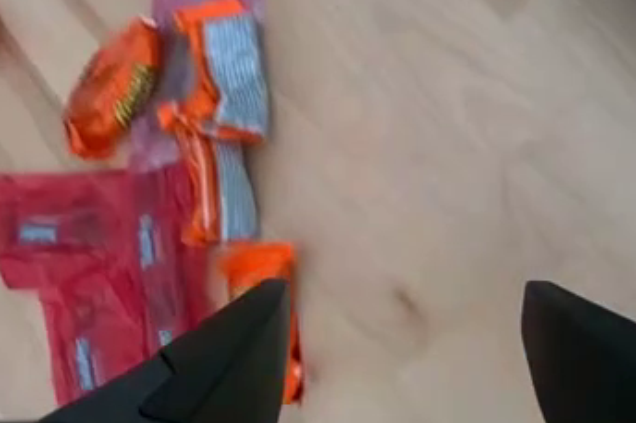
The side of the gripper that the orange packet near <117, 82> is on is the left.
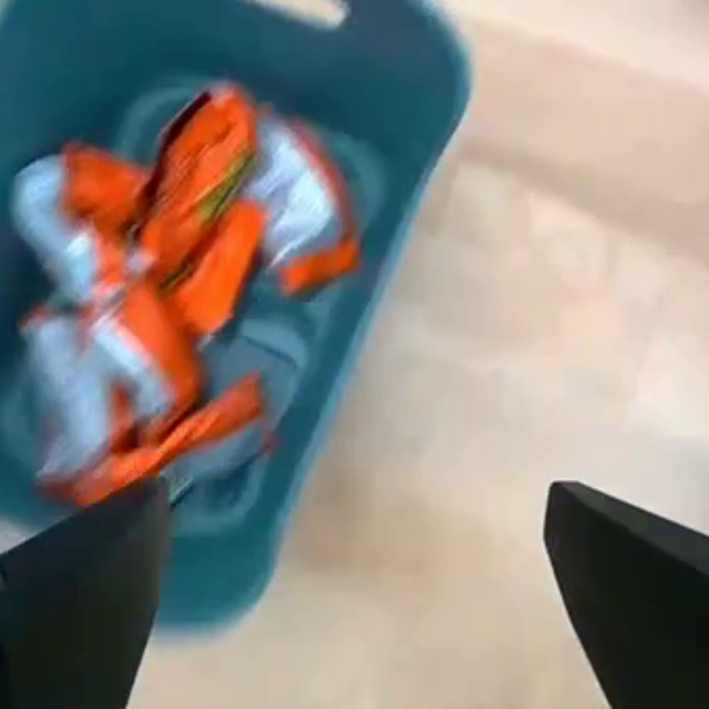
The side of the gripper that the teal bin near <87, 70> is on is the left.
